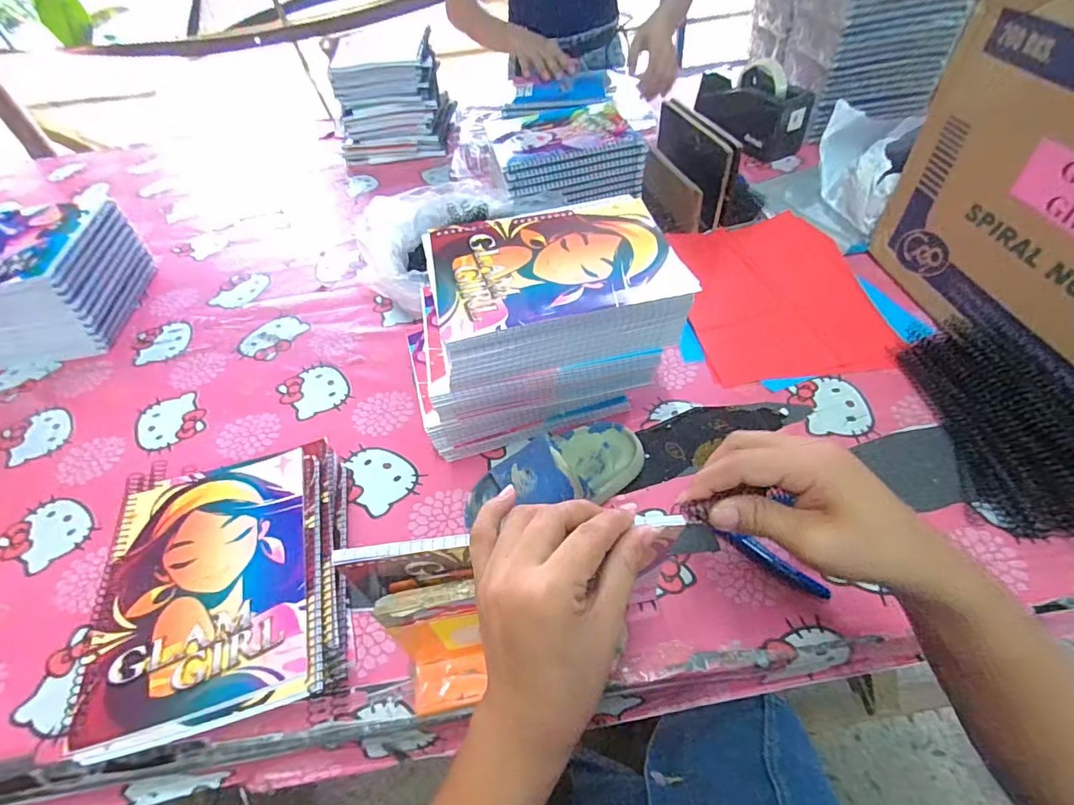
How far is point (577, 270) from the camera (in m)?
0.42
